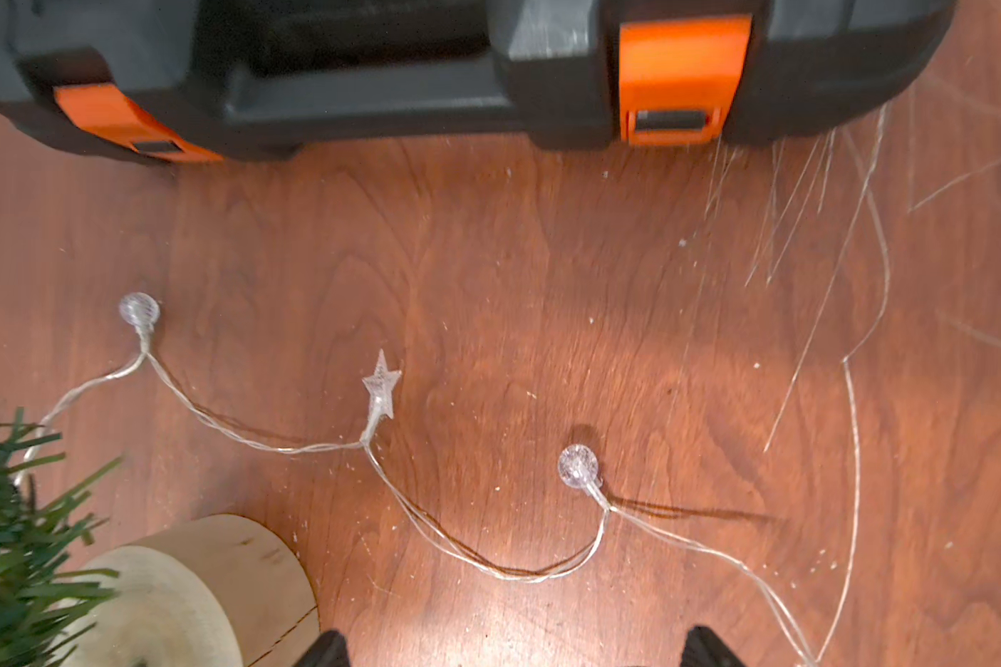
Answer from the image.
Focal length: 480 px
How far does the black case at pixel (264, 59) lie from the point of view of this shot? 0.194 m.
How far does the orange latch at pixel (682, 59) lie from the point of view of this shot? 0.133 m.
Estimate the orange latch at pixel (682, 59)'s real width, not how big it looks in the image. 0.033 m.
